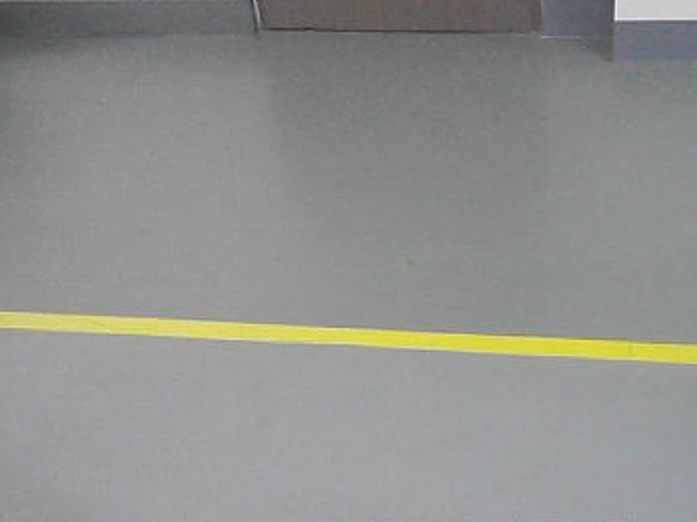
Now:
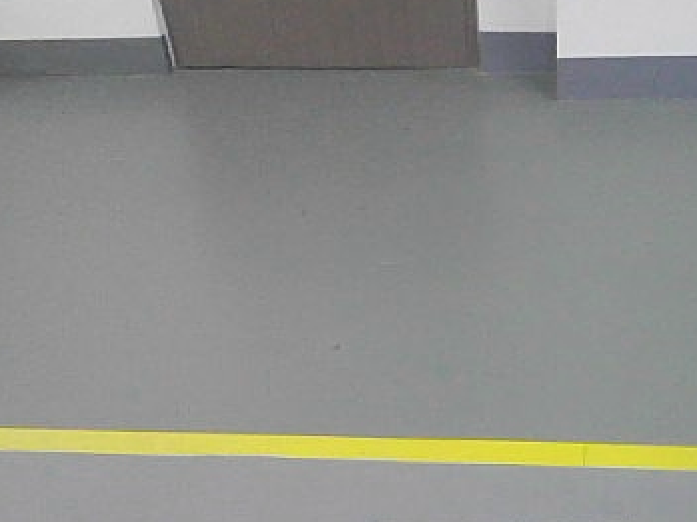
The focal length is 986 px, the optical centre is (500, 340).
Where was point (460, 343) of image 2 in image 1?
[520, 261]
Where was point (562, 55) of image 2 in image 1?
[619, 19]
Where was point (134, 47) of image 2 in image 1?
[225, 8]
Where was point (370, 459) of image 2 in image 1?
[442, 349]
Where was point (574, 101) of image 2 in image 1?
[628, 62]
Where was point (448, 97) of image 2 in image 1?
[512, 57]
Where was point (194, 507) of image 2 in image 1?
[292, 381]
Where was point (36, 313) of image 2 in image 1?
[148, 230]
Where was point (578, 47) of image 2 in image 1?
[634, 11]
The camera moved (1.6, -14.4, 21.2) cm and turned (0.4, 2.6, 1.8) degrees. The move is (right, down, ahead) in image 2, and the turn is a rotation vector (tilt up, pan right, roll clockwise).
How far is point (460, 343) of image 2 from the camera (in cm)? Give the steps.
Same point in image 1: (520, 261)
Lens distortion: small
With the camera's turn undone = (520, 261) rotated by (-0.4, -2.6, -1.8) degrees = (473, 268)
Shift in y = 268 − 343 = -75 px
Pixels from centre = 268 − 340 = -72 px
Depth = (focal length × move down − pixels from centre × move ahead) / shift = (986 × (-14.4) − (-72) × 21.2) / (-75) = (-14198.4 − (-1526.4)) / (-75) = -12672 / (-75) = 169.0 cm
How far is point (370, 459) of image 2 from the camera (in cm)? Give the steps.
Same point in image 1: (442, 349)
Lens distortion: small
With the camera's turn undone = (442, 349) rotated by (-0.4, -2.6, -1.8) degrees = (397, 358)
Shift in y = 358 − 459 = -101 px
Pixels from centre = 358 − 340 = 18 px
Depth = (focal length × move down − pixels from centre × move ahead) / shift = (986 × (-14.4) − 18 × 21.2) / (-101) = (-14198.4 − 381.6) / (-101) = -14580 / (-101) = 144.4 cm
